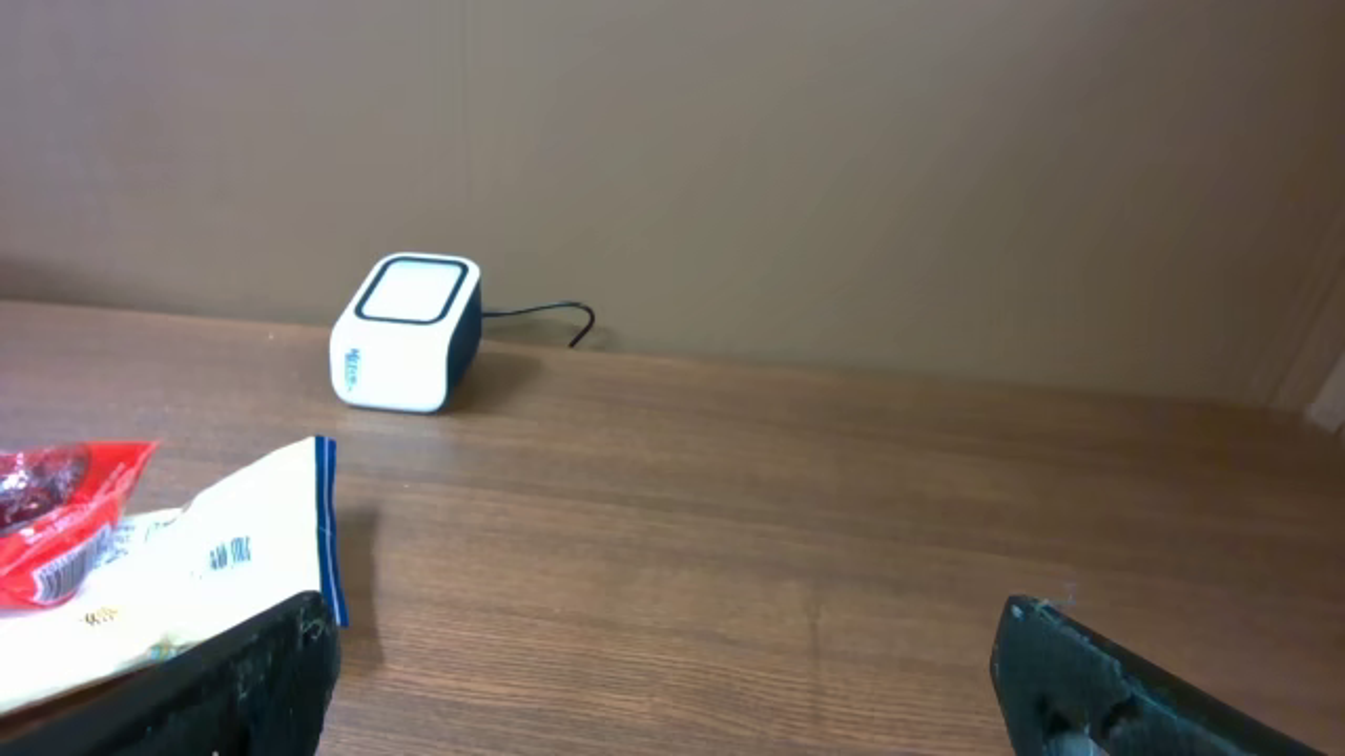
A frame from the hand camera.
Prompt: Would turning the camera to the left make the white barcode scanner drift toward the edge of the frame?
Response: no

Prompt: If someone denied that the printed barcode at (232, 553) is nearer the camera than the white barcode scanner, would they be wrong or right?
Response: wrong

Prompt: In a 1x2 grid whose cells are indexed by increasing x, which cell contains the printed barcode, column 1 or column 0?
Response: column 0

